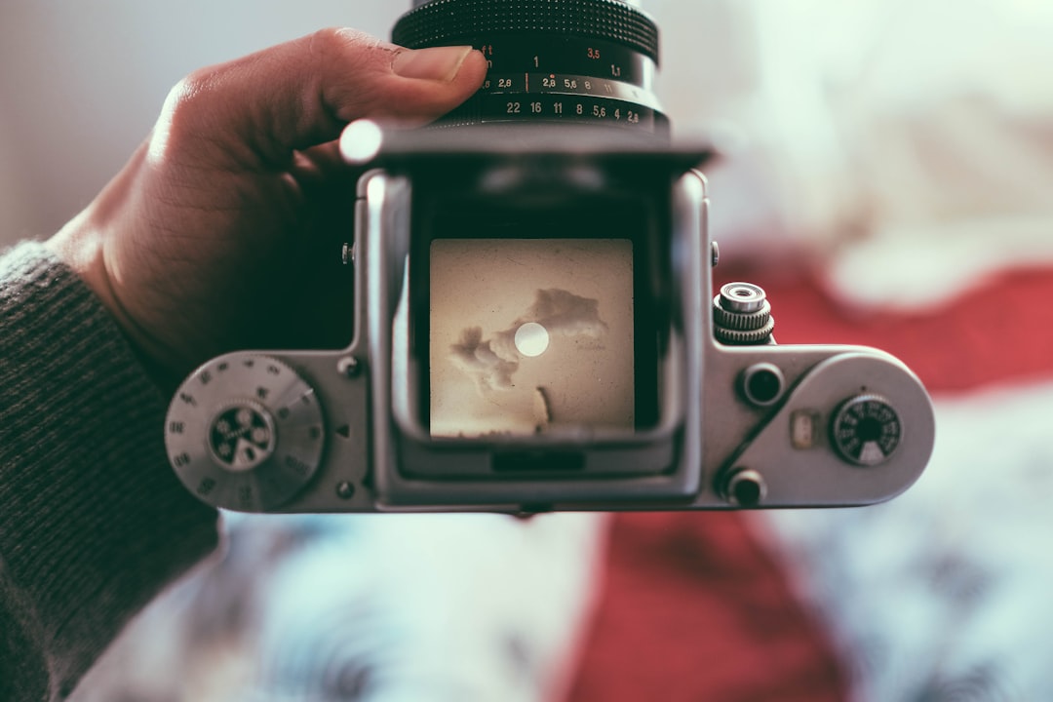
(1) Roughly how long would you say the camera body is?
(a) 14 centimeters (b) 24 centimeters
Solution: a
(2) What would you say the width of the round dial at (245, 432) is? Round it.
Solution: 3 centimeters
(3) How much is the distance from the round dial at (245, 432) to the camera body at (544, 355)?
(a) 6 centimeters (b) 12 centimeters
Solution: a
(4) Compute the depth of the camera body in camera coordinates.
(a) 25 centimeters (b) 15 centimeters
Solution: a
